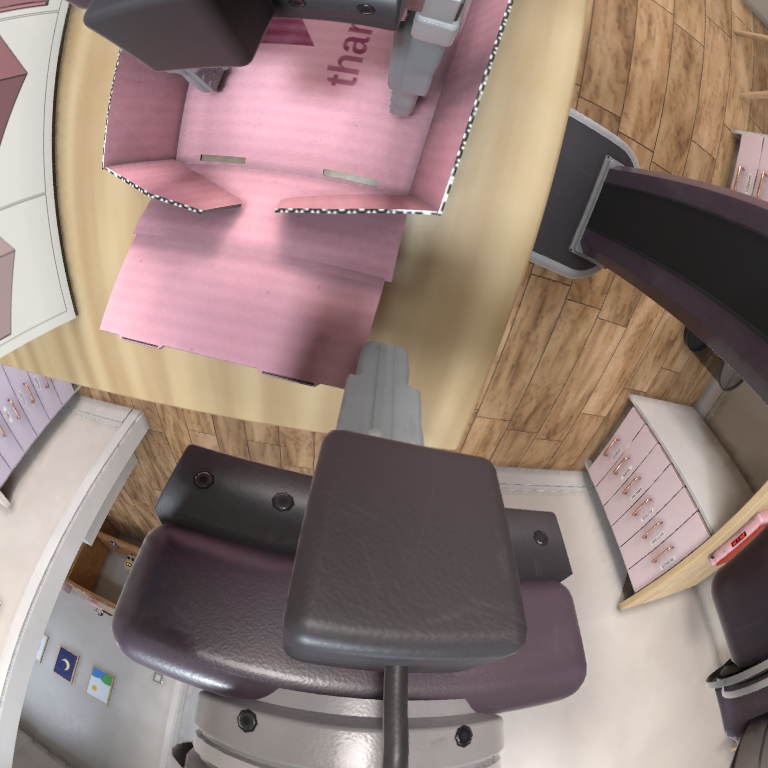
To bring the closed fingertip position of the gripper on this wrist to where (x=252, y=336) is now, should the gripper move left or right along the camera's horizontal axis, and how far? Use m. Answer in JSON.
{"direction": "left", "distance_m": 0.055}

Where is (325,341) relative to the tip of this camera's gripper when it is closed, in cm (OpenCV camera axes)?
(-2.3, -1.1, -1.3)

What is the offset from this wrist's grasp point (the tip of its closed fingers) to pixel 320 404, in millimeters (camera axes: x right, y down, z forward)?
(-46, 22, 95)

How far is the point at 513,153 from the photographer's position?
0.146 m

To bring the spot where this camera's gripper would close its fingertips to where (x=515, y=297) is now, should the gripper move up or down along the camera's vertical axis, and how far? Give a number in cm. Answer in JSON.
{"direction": "up", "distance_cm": 4.7}

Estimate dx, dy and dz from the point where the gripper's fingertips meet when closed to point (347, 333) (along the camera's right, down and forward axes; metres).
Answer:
(-0.014, -0.015, -0.011)

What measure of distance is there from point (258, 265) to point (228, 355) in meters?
0.045

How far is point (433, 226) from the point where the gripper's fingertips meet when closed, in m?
0.088

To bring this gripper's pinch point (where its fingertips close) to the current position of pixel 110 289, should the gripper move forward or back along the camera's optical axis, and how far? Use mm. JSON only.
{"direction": "forward", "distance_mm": 37}

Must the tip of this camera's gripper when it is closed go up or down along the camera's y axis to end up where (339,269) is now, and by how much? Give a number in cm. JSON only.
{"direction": "up", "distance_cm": 4.6}

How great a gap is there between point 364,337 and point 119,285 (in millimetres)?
129

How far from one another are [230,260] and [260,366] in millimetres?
55

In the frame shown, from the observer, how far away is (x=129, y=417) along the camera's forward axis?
134.6cm

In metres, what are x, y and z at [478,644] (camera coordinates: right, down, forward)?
(0.011, 0.031, 0.032)

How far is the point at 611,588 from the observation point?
102.7 cm

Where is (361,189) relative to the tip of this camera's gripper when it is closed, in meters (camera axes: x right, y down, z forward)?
(-0.010, -0.096, 0.003)

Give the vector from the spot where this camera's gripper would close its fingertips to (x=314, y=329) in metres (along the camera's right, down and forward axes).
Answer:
(-0.028, -0.017, -0.013)

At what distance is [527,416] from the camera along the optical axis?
1.338m

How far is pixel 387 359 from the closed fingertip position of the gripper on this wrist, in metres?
0.019

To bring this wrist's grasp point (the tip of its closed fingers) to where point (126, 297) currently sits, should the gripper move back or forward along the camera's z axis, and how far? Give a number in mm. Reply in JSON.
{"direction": "back", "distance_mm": 27}
